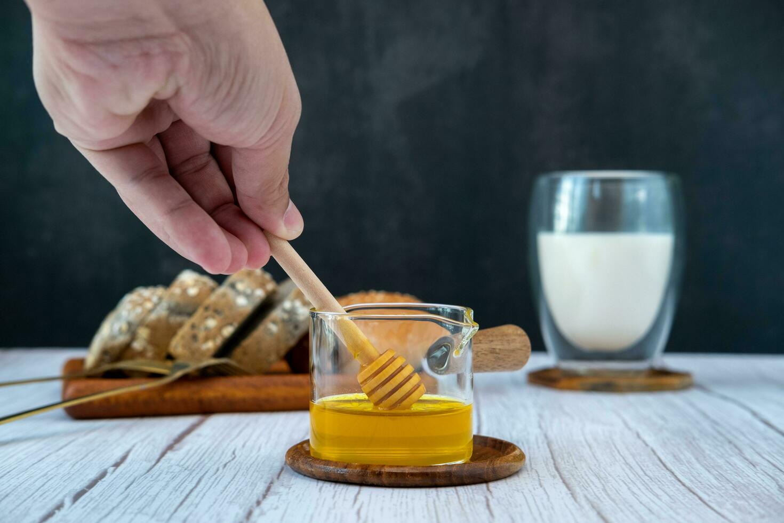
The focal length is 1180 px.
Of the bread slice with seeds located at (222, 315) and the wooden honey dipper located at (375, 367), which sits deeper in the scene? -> The bread slice with seeds is the farther one.
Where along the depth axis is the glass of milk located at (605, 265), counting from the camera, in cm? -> Estimated at 69.0 cm.
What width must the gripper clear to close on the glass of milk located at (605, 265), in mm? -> I'd estimate 90 mm.
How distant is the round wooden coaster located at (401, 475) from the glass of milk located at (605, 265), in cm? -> 29.1 cm
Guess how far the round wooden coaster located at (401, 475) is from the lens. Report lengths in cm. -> 43.8 cm or so.
